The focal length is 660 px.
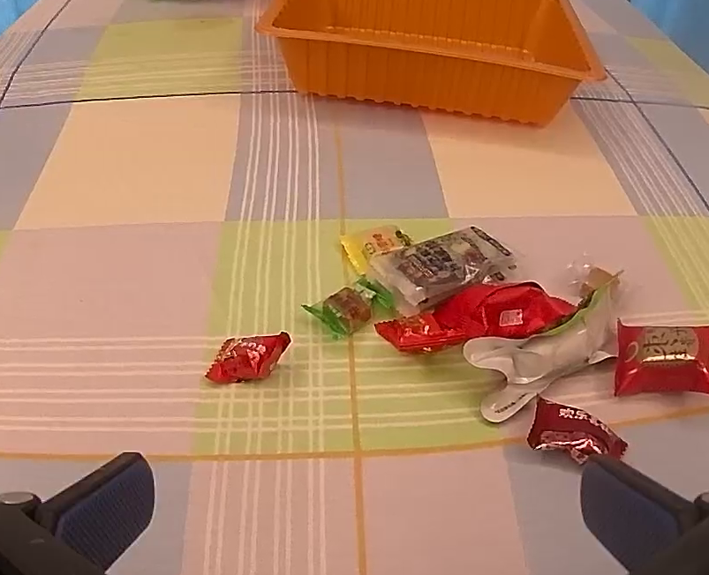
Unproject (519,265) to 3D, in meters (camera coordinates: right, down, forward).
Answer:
(0.104, -0.014, 0.406)

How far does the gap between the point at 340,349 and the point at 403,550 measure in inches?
4.62

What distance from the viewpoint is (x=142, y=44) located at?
0.608m

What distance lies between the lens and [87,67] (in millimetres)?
568

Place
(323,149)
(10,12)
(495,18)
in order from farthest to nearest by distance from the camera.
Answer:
1. (10,12)
2. (495,18)
3. (323,149)

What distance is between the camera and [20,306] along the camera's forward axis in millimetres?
354

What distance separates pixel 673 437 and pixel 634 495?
9.45 inches

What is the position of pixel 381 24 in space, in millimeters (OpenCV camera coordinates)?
(27, -269, 636)

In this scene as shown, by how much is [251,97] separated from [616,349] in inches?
14.19

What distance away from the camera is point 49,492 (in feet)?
0.893

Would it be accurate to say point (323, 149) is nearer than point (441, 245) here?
No

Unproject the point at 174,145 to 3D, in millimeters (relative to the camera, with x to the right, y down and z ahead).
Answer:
(-136, -107, 479)

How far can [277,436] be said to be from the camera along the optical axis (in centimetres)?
30.6

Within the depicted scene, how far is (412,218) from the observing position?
1.422 ft

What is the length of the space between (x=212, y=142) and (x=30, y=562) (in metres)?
0.442

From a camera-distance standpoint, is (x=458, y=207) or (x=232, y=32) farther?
(x=232, y=32)

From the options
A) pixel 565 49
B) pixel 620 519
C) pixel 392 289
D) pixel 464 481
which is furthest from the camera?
pixel 565 49

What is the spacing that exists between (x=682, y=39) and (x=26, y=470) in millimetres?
1124

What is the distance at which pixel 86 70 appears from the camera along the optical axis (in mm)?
565

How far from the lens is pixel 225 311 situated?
0.363 meters

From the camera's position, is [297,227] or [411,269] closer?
[411,269]

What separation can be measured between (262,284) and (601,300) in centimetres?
19.2

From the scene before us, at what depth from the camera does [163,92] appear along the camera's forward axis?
0.538 metres
